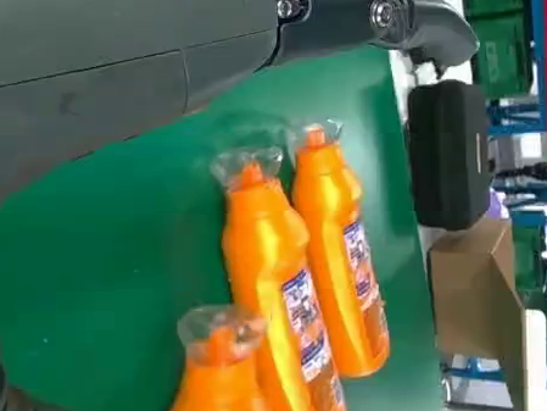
Input: Can you measure the point at <3, 234> to the point at <233, 355> in inches? Just the number.
Output: 6.8
Input: Give me the depth of the point at <3, 234>. In inches, please. Just the number.
Output: 13.1
Input: What's the range from the camera to the point at <233, 355> in inches? Just the number.
Output: 15.8
Input: Is the gap between the camera and the point at <485, 64> smaller than 40 inches?
Output: no
Input: How far is the point at <155, 142> away from the point at <485, 64> in inches? Just the number.
Output: 89.7
